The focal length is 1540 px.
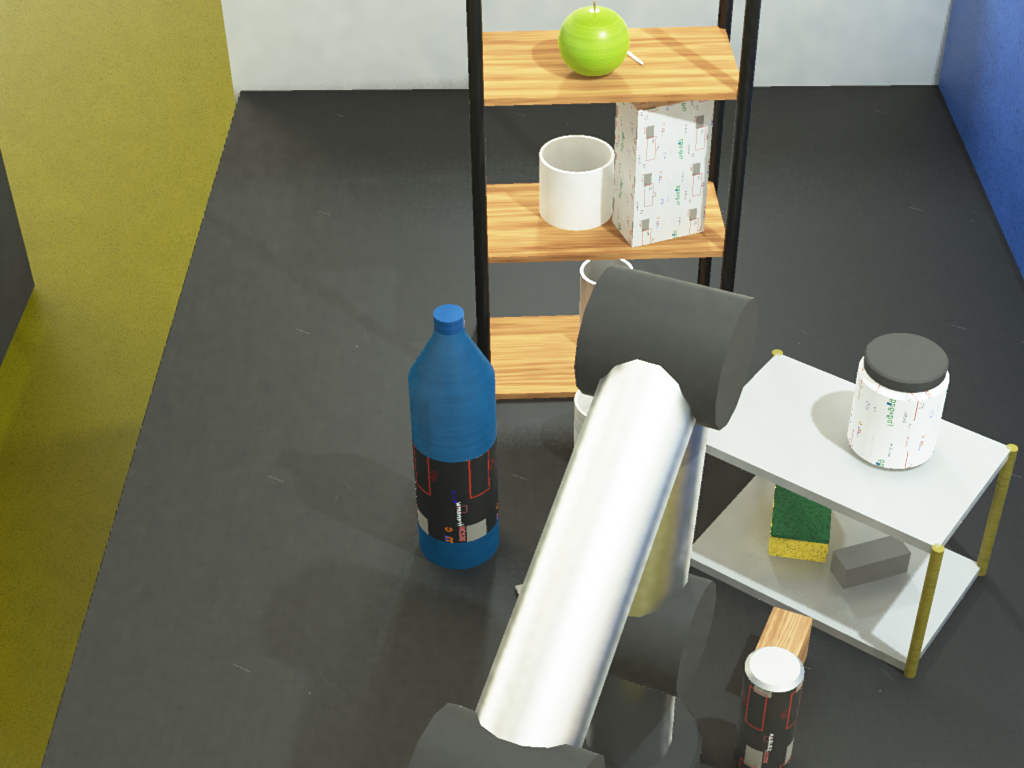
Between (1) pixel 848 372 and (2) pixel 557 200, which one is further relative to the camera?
(1) pixel 848 372

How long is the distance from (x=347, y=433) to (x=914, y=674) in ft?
2.33

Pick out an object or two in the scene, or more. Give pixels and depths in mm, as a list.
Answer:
- block (869,561): 1611 mm
- mug (576,190): 1764 mm

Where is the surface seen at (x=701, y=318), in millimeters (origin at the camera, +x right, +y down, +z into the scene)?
(142, -49, 1154)

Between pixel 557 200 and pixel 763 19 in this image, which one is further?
pixel 763 19

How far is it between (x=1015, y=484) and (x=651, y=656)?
665 mm

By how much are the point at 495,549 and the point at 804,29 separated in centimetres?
116.4

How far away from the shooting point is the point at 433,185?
227.7cm

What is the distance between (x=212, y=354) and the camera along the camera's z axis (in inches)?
77.39

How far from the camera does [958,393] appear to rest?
6.192ft

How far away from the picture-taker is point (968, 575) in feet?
5.36

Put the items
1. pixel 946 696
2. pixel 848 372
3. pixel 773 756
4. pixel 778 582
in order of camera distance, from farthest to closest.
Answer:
pixel 848 372 > pixel 778 582 > pixel 946 696 > pixel 773 756

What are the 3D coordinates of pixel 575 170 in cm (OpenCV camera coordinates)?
(7.6, -25.6, 184.4)

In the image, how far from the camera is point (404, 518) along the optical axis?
172.8cm

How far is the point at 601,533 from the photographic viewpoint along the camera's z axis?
1.11m

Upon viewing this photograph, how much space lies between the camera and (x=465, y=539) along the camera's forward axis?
1638 mm

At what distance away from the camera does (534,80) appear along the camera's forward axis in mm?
1661

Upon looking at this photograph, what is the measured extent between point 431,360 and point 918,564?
57.2 centimetres
